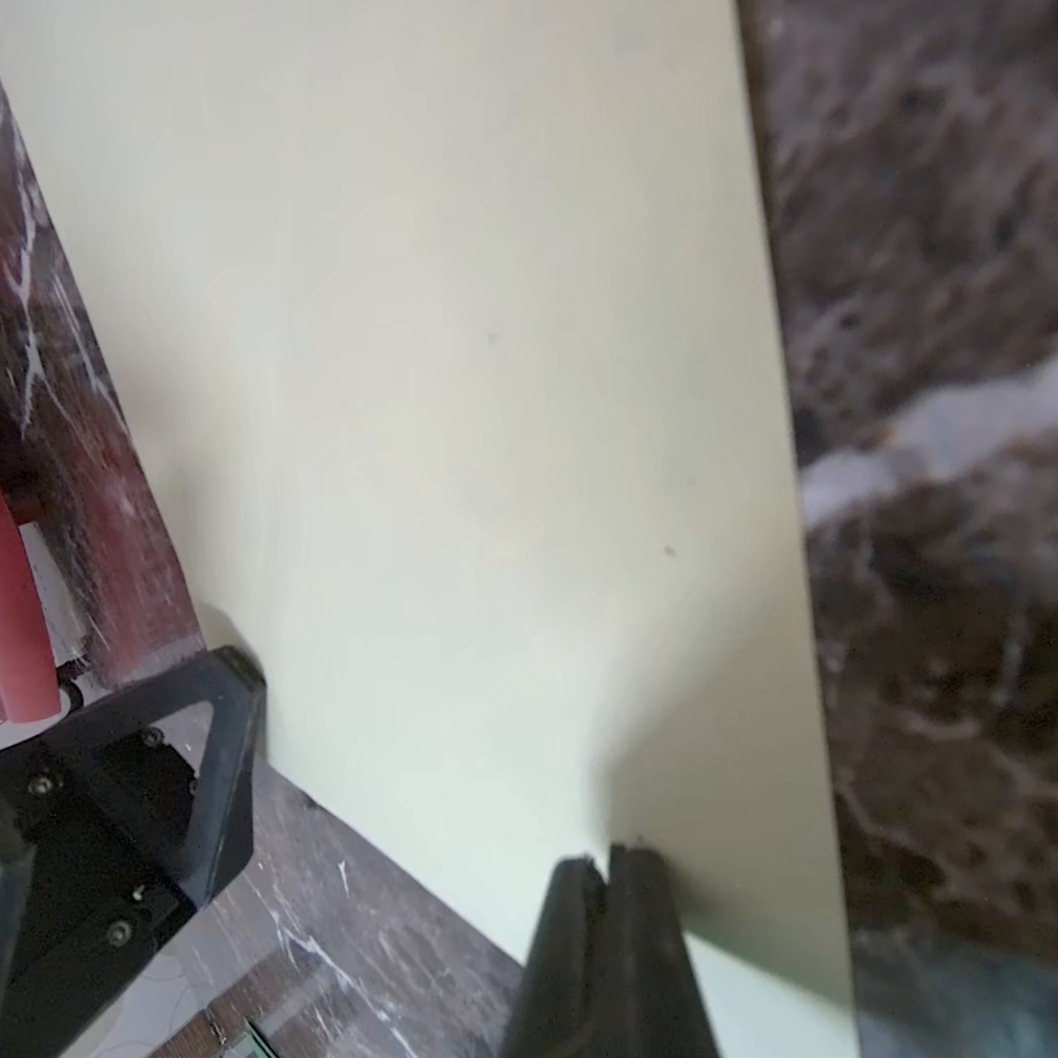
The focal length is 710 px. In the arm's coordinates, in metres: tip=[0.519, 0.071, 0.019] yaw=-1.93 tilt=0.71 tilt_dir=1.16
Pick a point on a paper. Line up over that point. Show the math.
Paper: pixel (383, 113)
Spot straight below the gripper: (628, 871)
Gap right in the image ≈ -0.032 m
Gap up in the image ≈ 0.088 m
Image right, in the arm's axes = (cos(yaw), sin(yaw)) = (cos(-1.93), sin(-1.93)) = (-0.352, -0.936)
Image up, in the arm's axes = (-sin(yaw), cos(yaw)) = (0.936, -0.352)
Move = gap right × image right + gap up × image up = -0.032 × (-0.352, -0.936) + 0.088 × (0.936, -0.352) = (0.094, -0.001) m
New position = tip + move = (0.519, 0.071) + (0.094, -0.001) = (0.613, 0.070) m
Distance to move = √(0.094² + (-0.001)²) = 0.094 m
Already lined up (within 0.02 m)? 0.094 ≥ 0.02, so no
